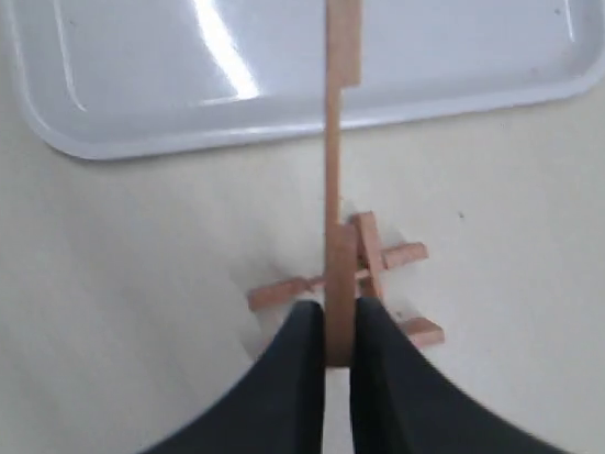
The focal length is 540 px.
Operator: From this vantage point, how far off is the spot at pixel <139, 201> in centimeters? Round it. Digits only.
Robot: 23
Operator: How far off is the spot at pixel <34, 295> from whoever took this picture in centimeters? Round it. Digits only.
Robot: 22
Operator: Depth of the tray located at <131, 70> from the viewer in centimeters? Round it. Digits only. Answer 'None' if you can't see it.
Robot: 23
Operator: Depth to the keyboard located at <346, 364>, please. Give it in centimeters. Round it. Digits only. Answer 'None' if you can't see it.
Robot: None
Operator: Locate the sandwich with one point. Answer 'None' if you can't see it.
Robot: None
